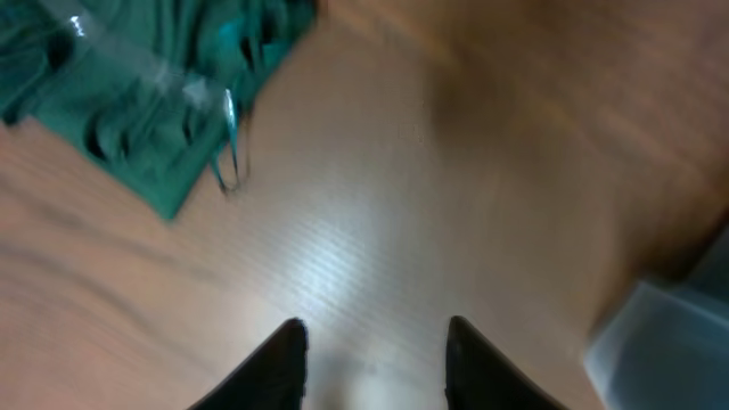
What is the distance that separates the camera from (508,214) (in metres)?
0.218

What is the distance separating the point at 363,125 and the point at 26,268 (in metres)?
0.267

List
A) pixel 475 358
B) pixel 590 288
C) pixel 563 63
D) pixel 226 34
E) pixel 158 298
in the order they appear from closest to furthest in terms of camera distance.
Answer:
1. pixel 475 358
2. pixel 226 34
3. pixel 563 63
4. pixel 590 288
5. pixel 158 298

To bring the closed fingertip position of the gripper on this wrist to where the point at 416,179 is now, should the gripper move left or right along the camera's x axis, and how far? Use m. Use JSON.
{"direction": "right", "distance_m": 0.030}

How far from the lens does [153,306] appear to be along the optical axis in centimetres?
26.0

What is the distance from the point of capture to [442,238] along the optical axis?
0.226 metres

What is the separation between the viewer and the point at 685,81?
0.633 feet

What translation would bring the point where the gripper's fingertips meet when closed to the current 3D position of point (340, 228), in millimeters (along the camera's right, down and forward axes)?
(-16, -20, 137)

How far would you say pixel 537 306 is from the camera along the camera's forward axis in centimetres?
22.7

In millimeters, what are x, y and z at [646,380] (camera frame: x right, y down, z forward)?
(173, 109, 227)

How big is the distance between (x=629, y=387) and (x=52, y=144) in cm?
40.6

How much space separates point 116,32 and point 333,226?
0.498 ft

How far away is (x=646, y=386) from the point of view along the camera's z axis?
228 millimetres

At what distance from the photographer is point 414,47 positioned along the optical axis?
8.12 inches

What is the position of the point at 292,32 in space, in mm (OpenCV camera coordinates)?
(-41, -94, 200)

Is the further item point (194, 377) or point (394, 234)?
point (194, 377)

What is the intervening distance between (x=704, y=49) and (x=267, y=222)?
0.260 metres

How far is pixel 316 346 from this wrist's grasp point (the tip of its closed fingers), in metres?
0.171

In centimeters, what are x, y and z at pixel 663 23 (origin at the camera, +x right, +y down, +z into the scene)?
(15.3, -9.4, 18.9)

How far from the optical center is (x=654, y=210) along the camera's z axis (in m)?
0.207

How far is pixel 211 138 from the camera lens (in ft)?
0.690

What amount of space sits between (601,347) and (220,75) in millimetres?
273

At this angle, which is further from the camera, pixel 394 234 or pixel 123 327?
pixel 123 327

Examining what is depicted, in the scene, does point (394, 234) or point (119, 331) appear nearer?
point (394, 234)

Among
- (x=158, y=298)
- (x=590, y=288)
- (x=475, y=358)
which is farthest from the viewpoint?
(x=158, y=298)

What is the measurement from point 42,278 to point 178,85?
0.648ft

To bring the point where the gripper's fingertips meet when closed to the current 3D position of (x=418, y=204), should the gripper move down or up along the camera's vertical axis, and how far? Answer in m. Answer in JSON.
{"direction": "up", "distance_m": 0.034}
